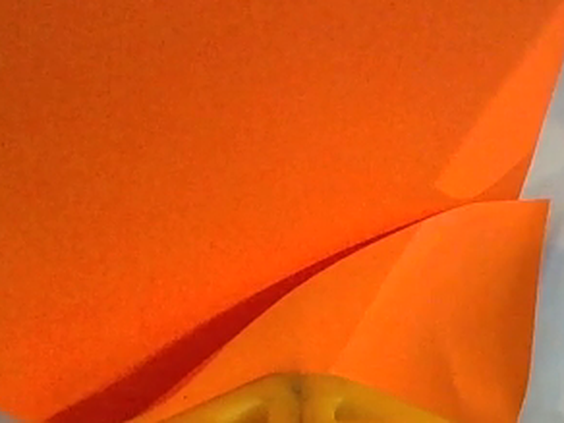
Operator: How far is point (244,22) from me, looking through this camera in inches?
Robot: Close to 2.6 in.
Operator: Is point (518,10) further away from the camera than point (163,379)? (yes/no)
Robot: yes
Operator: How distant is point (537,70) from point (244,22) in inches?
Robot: ~2.4 in
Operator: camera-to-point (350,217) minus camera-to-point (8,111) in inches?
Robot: Estimated 1.5 in.
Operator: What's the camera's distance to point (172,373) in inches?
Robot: About 3.1 in.
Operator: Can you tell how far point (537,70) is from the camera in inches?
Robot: It's roughly 4.4 in from the lens.
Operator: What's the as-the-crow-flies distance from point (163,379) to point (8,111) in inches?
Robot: Somewhere around 1.4 in.
